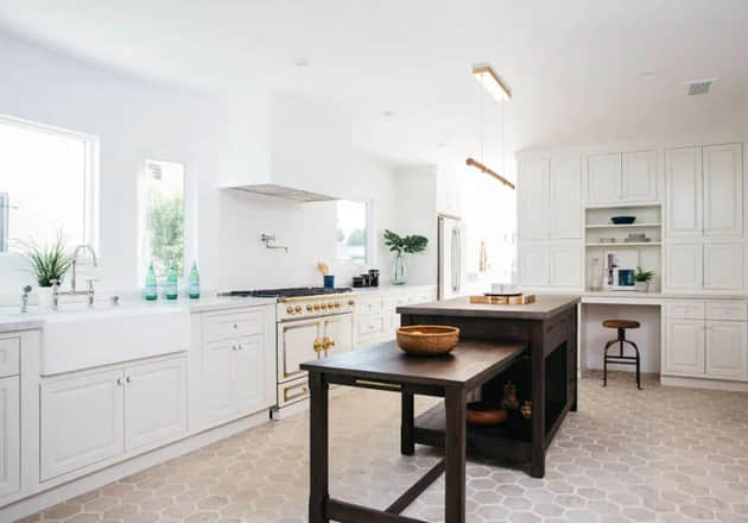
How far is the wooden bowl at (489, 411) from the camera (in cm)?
332.2
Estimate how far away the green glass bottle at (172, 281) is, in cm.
395.3
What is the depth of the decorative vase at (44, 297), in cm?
323.6
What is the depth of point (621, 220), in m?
5.95
